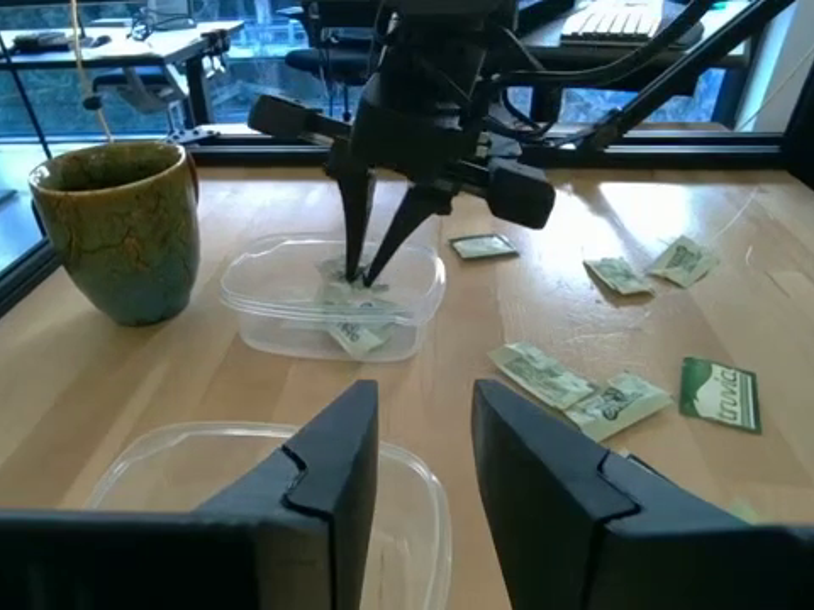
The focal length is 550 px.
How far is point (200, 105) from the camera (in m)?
2.282
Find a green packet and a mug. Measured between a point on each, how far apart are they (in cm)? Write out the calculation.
Green packet: pixel (719, 400), depth ≈ 31.6 cm
Mug: pixel (139, 244), depth ≈ 35.7 cm
Gap in the image plane ≈ 36.5 cm
Depth gap = 35.7 − 31.6 = 4.1 cm
Total distance = √(gap in the image plane² + depth gap²) = √(36.5² + 4.1²) = 36.7 cm
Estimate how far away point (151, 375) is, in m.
0.359
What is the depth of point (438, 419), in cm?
31.6
